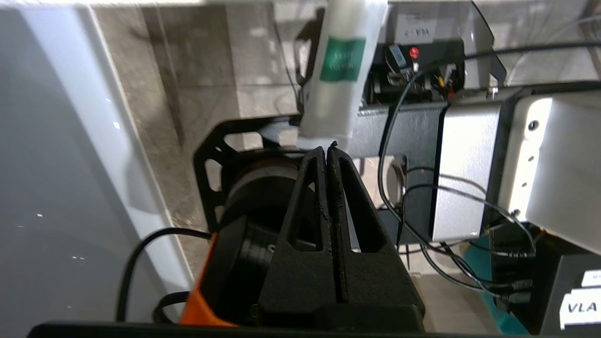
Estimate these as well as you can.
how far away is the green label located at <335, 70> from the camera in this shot 8in.
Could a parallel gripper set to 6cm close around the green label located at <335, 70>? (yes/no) Yes.
